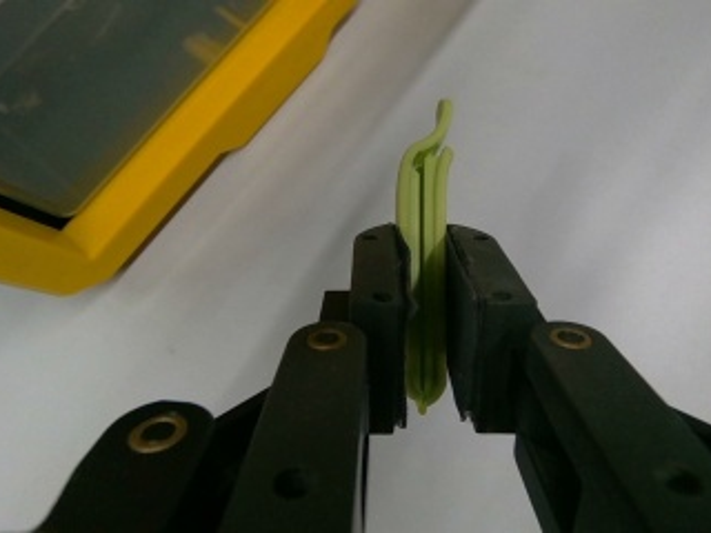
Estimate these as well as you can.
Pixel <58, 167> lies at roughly 146 mm from the camera.
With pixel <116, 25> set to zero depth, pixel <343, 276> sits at 35 mm.
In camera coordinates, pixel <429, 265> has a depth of 91 mm.
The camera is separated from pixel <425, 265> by 91 mm.
